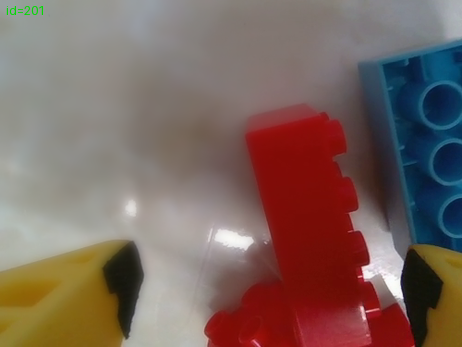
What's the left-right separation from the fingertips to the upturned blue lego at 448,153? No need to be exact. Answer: right: 5 centimeters
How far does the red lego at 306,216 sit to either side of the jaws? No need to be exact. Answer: right: 1 centimeter
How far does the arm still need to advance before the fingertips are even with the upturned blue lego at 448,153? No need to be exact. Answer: around 2 centimeters
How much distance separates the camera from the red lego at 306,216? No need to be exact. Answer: around 9 centimeters
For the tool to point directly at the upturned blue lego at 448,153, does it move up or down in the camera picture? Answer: up
